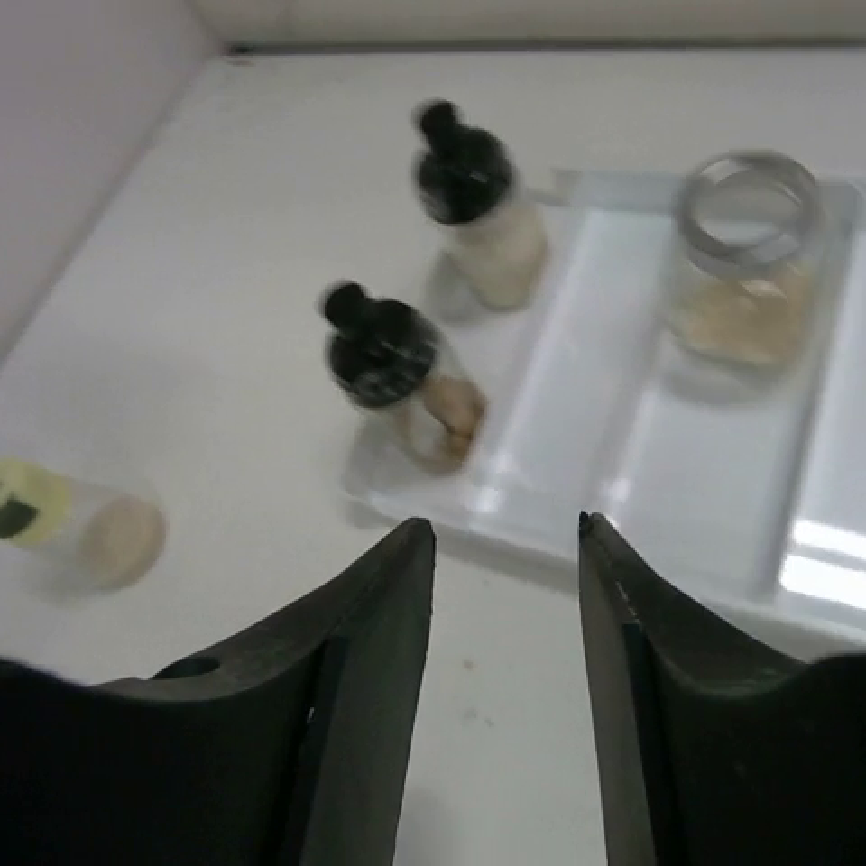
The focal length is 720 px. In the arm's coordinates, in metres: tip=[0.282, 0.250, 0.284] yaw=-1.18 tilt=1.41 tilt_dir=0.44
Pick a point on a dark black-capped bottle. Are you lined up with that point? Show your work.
Dark black-capped bottle: at (468, 184)
Where the gripper would land if it went straight down: (663, 720)
Error right in the picture ≈ -0.066 m
Error up in the picture ≈ 0.270 m
Picture right, in the arm's axes = (cos(yaw), sin(yaw)) = (cos(-1.18), sin(-1.18)) = (0.381, -0.925)
Picture up, in the arm's axes = (-sin(yaw), cos(yaw)) = (0.925, 0.381)
Move = error right × picture right + error up × picture up = -0.066 × (0.381, -0.925) + 0.270 × (0.925, 0.381) = (0.225, 0.164) m
Goal = tip + move = (0.282, 0.250) + (0.225, 0.164) = (0.507, 0.414) m
Distance to move = √(0.225² + 0.164²) = 0.278 m
Lined up (within 0.02 m)? 0.278 ≥ 0.02, so no
